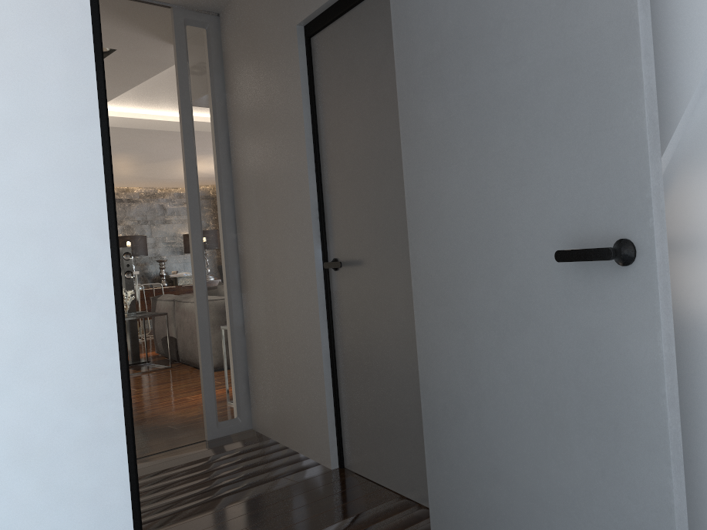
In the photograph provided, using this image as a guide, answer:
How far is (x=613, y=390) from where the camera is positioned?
4.79 feet

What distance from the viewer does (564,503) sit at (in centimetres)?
163

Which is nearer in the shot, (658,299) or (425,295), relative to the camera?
(658,299)

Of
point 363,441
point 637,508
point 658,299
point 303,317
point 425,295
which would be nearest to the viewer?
point 658,299

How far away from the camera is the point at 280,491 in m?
3.03

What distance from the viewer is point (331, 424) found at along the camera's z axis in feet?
10.7

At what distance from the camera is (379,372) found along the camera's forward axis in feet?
9.45

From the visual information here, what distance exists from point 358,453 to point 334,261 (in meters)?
0.88

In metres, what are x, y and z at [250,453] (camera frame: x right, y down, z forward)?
(-0.53, 0.99, 3.69)

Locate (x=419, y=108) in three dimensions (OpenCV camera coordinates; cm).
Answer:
(20, -48, 205)

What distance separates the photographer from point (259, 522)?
8.85 ft

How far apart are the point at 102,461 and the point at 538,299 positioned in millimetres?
1048

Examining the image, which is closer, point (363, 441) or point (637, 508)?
point (637, 508)

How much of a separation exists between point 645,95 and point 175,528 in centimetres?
235

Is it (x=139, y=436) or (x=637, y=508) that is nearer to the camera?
(x=637, y=508)

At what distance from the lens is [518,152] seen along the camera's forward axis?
168 centimetres

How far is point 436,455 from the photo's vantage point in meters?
2.11

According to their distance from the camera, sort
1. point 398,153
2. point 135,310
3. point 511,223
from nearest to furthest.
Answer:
point 511,223 → point 398,153 → point 135,310

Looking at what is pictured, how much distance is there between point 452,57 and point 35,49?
1019mm

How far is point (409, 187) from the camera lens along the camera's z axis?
83.8 inches

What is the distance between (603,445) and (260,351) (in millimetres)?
2709

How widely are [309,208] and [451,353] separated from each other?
1.44m

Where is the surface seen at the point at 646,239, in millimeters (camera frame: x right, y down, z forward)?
(609, -52, 1350)
